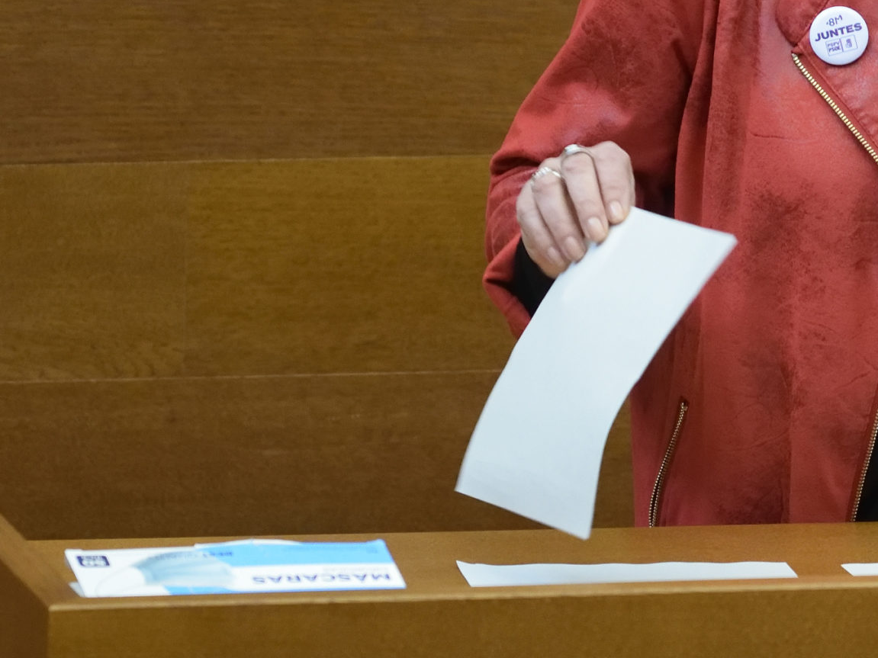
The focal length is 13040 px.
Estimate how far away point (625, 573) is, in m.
8.135
